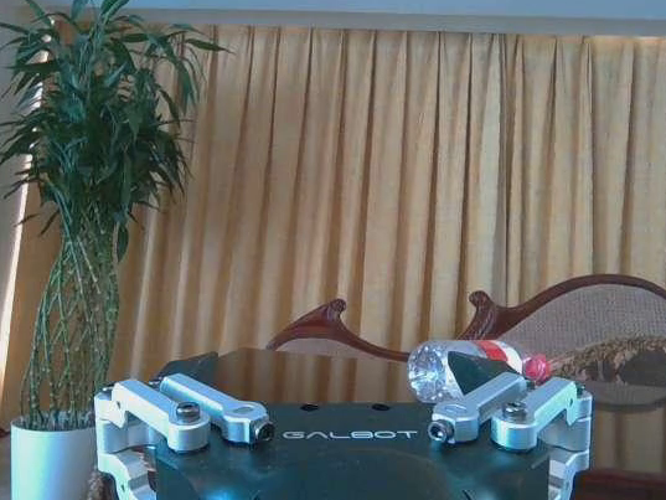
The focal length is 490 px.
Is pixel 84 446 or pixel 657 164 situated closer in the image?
pixel 84 446

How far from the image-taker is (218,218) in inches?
100.28

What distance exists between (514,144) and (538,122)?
0.565ft

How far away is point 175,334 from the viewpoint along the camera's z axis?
8.055 ft

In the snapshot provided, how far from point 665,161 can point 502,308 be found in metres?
1.29

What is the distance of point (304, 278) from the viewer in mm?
2504

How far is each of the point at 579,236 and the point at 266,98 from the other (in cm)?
174.6

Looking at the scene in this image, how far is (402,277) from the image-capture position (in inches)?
97.82

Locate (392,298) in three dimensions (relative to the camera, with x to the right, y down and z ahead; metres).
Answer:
(0.296, 0.241, 2.465)

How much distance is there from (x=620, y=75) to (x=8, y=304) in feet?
11.18

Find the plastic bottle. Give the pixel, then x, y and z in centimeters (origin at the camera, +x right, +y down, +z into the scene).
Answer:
[430, 371], at (9.2, 11.5, 46.7)

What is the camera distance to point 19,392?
8.024ft

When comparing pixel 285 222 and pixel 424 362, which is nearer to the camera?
pixel 424 362

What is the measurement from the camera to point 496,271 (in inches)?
95.11

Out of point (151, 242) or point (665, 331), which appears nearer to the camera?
point (665, 331)

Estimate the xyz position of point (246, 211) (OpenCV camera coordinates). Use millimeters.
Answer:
(-457, -203, 2545)

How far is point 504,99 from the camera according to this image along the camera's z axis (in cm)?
252.2

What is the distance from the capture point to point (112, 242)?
1.95m
